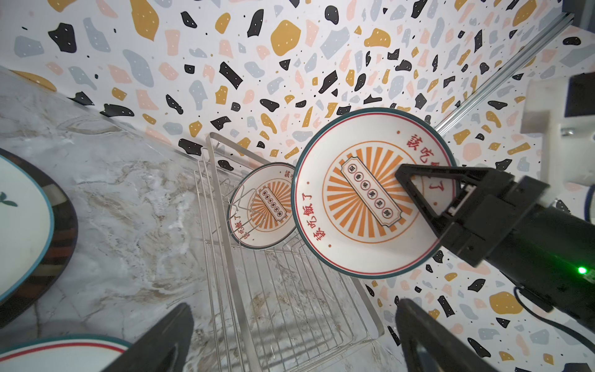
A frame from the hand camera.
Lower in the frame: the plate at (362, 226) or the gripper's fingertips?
the gripper's fingertips
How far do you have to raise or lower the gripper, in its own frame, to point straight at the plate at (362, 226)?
down: 50 mm
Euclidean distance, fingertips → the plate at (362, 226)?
approximately 162 mm
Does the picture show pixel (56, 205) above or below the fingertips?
above
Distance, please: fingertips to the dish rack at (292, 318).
approximately 347 mm
